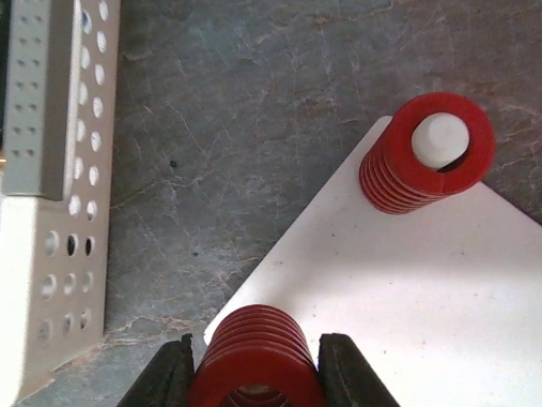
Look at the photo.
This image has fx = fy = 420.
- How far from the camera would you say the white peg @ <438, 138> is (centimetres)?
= 11.4
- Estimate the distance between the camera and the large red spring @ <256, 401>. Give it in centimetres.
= 10.4
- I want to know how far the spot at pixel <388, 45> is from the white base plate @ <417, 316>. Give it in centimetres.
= 11.8
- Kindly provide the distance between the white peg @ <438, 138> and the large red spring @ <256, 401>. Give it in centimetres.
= 8.4
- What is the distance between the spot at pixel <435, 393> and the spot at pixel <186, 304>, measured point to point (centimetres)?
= 10.6
